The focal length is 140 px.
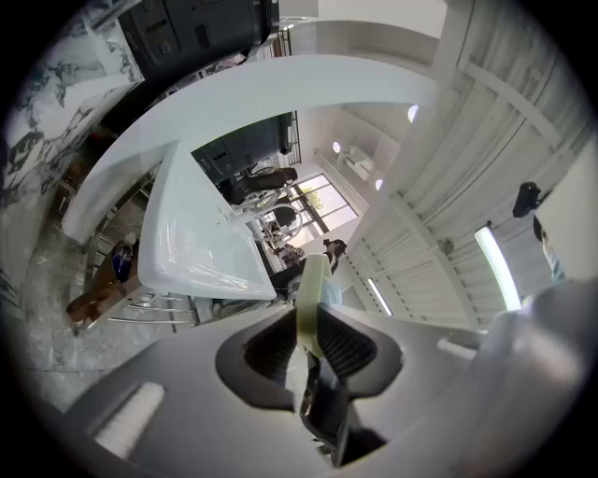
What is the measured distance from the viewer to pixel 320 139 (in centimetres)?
575.2

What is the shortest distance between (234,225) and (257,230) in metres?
0.923

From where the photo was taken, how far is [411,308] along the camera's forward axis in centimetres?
281.7

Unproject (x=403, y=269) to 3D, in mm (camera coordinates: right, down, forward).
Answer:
(2242, 667, 2640)

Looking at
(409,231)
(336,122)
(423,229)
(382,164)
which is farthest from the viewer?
(336,122)

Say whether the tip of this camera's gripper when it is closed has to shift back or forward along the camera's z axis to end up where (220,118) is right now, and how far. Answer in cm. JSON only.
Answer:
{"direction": "forward", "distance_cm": 23.2}

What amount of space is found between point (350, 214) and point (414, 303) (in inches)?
165.26

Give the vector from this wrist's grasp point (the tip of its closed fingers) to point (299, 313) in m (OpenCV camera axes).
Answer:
(-0.009, 0.005, -0.008)

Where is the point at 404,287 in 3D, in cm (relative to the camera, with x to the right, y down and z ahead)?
(248.9, 116.1, 283.7)

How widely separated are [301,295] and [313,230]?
18.753 ft

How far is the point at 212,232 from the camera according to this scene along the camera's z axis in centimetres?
58.8

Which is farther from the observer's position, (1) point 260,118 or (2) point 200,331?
(1) point 260,118

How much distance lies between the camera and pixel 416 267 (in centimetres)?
223.5

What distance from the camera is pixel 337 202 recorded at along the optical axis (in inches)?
243.41

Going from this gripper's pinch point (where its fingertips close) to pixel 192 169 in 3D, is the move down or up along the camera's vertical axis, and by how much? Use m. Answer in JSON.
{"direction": "up", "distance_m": 0.305}

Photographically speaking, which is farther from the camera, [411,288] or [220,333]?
[411,288]

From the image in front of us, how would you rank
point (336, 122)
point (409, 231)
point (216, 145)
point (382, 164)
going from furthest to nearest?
1. point (336, 122)
2. point (382, 164)
3. point (409, 231)
4. point (216, 145)

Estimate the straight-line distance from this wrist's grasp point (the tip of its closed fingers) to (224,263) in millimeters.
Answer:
736

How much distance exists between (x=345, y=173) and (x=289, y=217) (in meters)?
4.234

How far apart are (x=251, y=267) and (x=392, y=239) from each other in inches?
110.22

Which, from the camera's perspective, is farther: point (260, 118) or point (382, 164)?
point (382, 164)

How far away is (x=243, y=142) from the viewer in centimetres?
71.8

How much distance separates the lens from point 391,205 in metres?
2.070

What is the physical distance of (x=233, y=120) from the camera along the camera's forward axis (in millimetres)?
372

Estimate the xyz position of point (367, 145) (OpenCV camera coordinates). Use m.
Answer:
(2.597, -3.625, 4.541)

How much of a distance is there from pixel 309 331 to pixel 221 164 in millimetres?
1020

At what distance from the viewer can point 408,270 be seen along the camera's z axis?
2.473m
